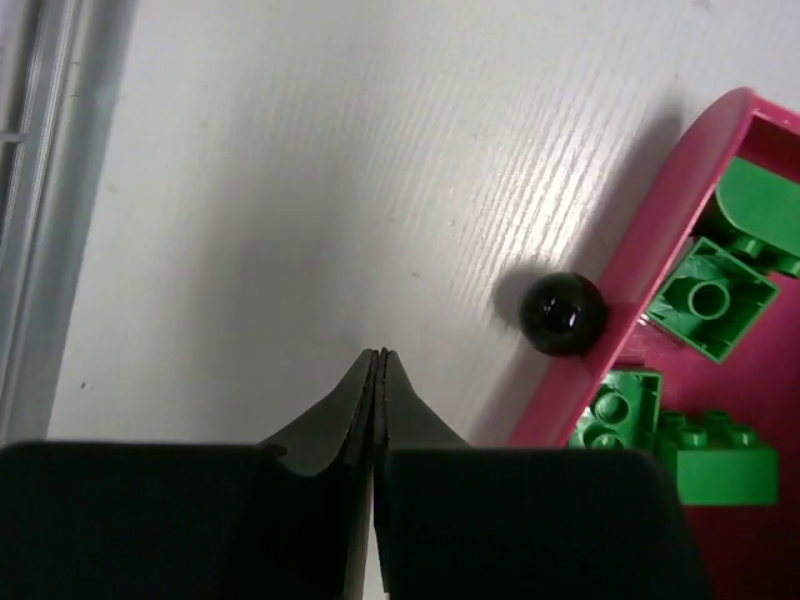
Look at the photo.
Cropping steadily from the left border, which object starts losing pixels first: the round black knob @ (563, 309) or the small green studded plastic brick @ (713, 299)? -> The round black knob
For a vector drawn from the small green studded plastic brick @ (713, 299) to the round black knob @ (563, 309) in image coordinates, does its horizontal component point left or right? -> Left
